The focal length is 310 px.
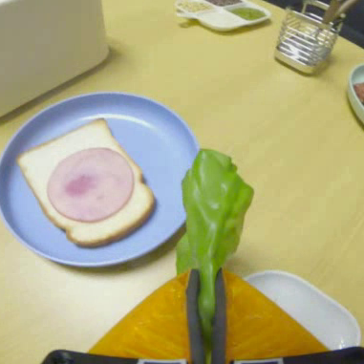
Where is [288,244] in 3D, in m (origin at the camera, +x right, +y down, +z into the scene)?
(0.100, 0.069, 0.281)

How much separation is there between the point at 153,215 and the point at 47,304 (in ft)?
0.452

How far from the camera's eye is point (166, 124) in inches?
12.80

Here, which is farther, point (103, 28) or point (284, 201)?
point (103, 28)

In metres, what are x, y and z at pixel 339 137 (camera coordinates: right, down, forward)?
(0.199, -0.061, 0.358)

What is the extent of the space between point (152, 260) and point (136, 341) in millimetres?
181

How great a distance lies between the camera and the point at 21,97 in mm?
338

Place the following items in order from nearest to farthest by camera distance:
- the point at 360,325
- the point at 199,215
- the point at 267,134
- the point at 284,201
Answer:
the point at 199,215, the point at 360,325, the point at 284,201, the point at 267,134

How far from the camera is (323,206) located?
303 millimetres

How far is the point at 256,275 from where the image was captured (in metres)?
0.252

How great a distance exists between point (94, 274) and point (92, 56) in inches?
12.24

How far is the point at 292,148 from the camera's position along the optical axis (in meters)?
0.346

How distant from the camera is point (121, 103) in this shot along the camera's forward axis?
33.5cm

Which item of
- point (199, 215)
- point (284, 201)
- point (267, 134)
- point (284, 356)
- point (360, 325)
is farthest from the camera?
point (267, 134)

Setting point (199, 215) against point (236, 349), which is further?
point (199, 215)

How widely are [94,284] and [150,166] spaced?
141mm

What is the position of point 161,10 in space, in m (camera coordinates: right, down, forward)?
(-0.048, -0.389, 0.535)

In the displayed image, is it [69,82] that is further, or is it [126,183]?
[69,82]

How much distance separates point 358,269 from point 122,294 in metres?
0.222

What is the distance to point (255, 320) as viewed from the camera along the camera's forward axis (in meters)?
0.100

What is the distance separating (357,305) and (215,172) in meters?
0.221

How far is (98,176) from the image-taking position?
279 mm

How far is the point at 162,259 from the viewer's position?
0.271 m
